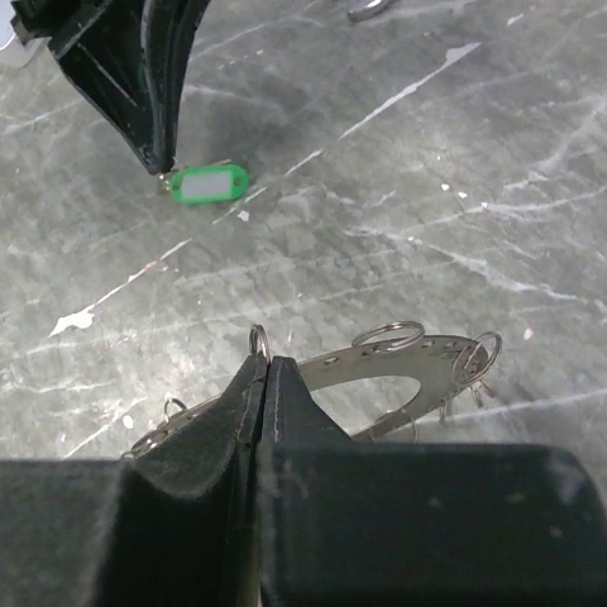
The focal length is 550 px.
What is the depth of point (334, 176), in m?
0.332
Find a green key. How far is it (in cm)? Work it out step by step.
Position in the image: (200, 183)
Edges: (169, 188), (247, 180)
Apparent size = √((247 - 169)² + (188 - 180)²) = 78 px
Real size ≈ 5.0 cm
Distance = focal length · real size / apparent size = 550 · 5.0 / 78 = 35.3 cm
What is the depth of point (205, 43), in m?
0.404
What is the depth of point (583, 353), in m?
0.257
